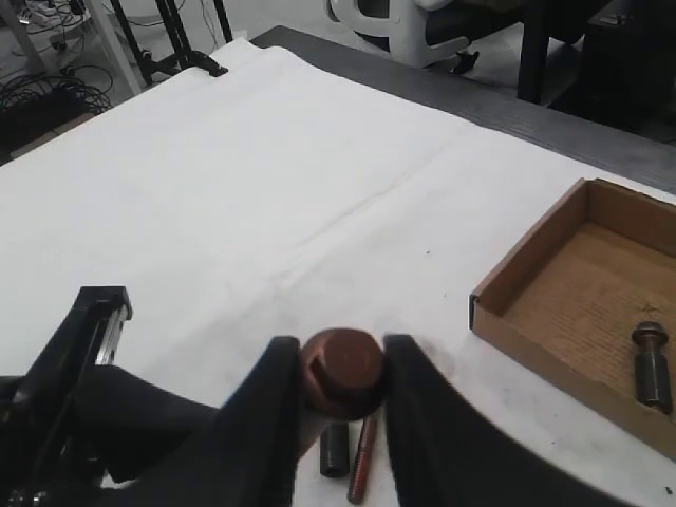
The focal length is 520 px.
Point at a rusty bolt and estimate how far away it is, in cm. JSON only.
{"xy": [341, 359], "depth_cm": 10.7}
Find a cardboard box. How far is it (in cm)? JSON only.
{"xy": [589, 274], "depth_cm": 39.1}
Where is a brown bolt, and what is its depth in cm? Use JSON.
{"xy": [367, 453], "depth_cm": 31.2}
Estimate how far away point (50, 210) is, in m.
0.545
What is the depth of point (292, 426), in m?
0.101
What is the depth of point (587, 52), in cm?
147.7
